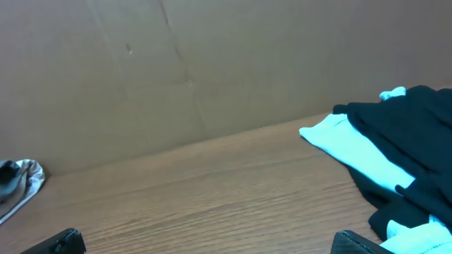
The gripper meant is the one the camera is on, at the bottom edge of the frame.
Gripper needs to go left or right to reach the black garment at (416, 125)?
Going by the photo, right.
Looking at this frame, how far are the fingertips from the light-blue cloth at (425, 244), in metres?
I estimate 0.246 m.
In gripper-forward terms, how far away is the black garment at (416, 125) from the tips, in metres?
0.310 m from the fingertips.
